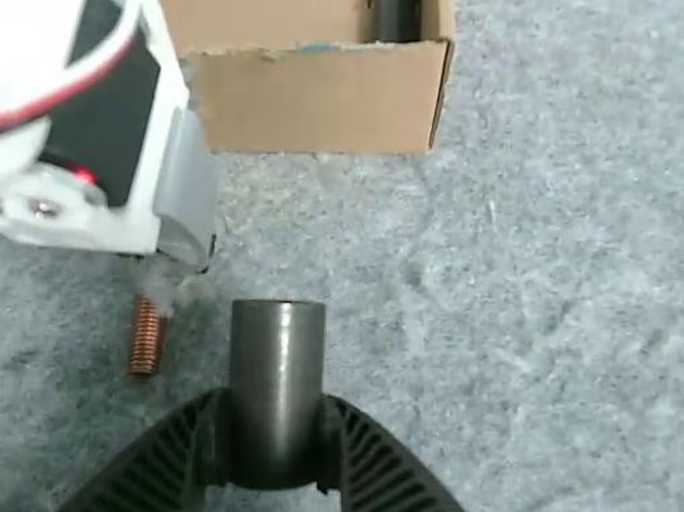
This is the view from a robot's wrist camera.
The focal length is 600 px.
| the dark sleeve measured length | 3.4cm. |
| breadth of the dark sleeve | 1.8cm. |
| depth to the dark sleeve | 10.6cm. |
